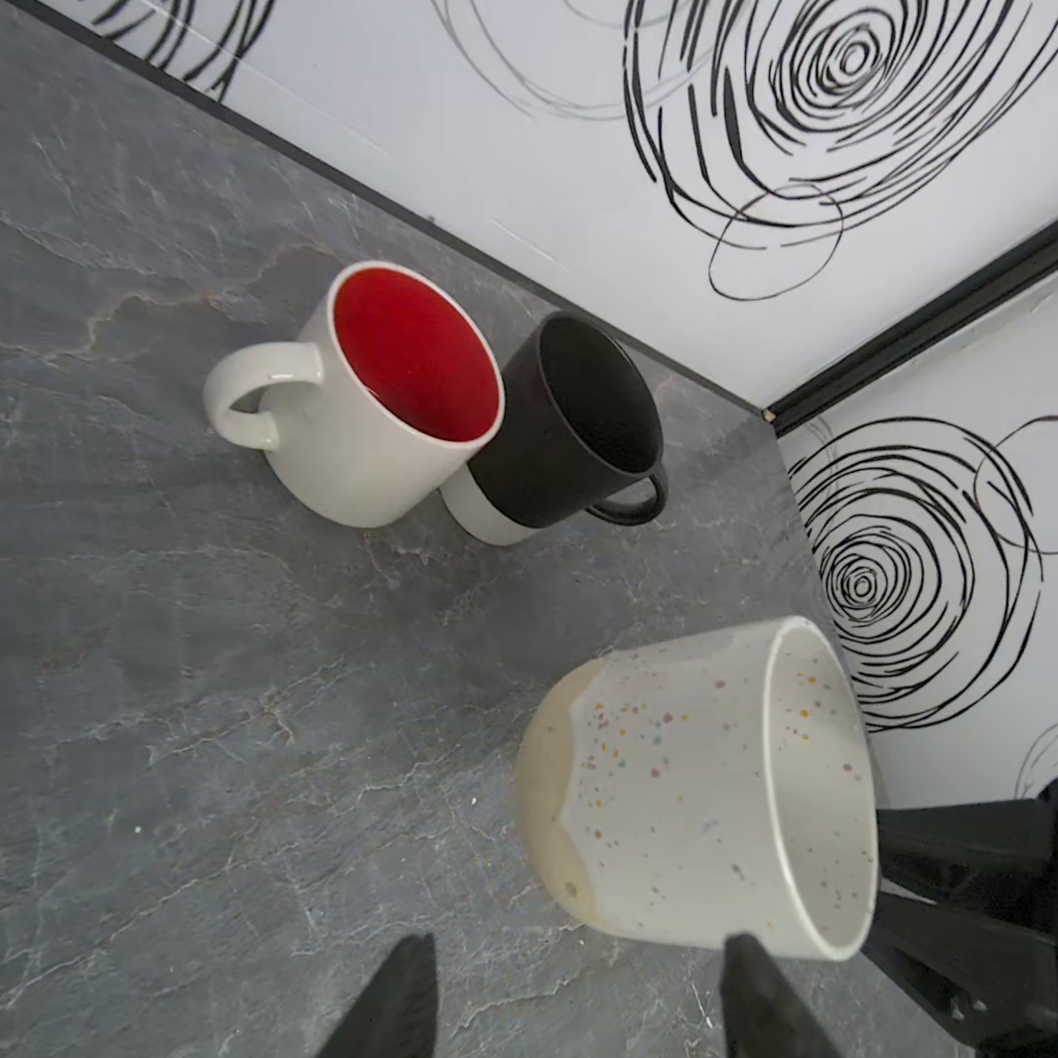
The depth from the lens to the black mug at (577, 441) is 31 cm.
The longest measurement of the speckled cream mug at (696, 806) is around 12 cm.
